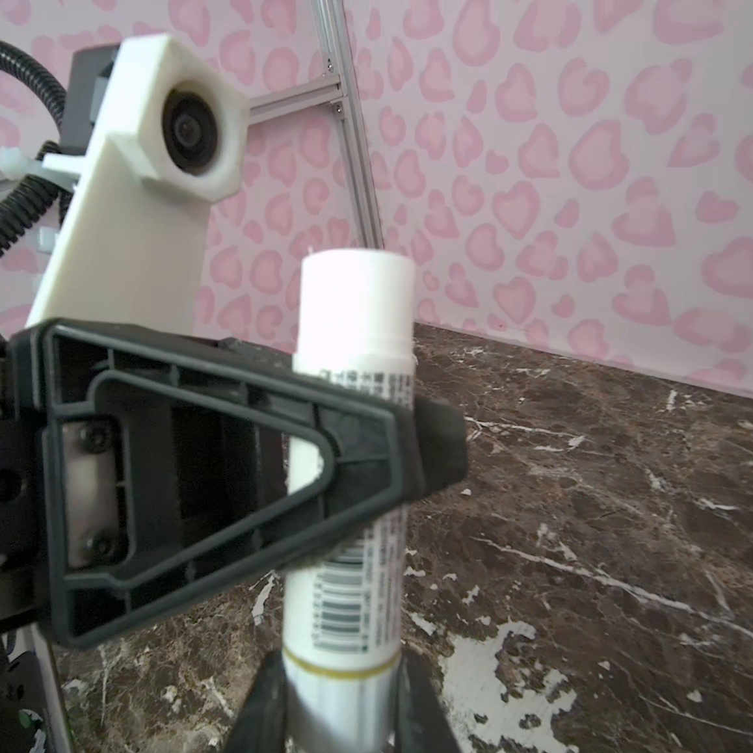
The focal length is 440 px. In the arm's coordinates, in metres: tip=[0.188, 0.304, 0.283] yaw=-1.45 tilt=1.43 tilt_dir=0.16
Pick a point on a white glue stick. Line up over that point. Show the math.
White glue stick: pixel (357, 285)
Spot straight below the gripper: (329, 641)
Error right in the picture ≈ 0.022 m
Error up in the picture ≈ 0.031 m
Picture right, in the arm's axes = (cos(yaw), sin(yaw)) = (cos(-1.45), sin(-1.45)) = (0.121, -0.993)
Picture up, in the arm's axes = (-sin(yaw), cos(yaw)) = (0.993, 0.121)
Move = error right × picture right + error up × picture up = 0.022 × (0.121, -0.993) + 0.031 × (0.993, 0.121) = (0.033, -0.018) m
New position = tip + move = (0.188, 0.304) + (0.033, -0.018) = (0.221, 0.286) m
Distance to move = √(0.033² + (-0.018)²) = 0.038 m
Already lined up (within 0.02 m)? 0.038 ≥ 0.02, so no
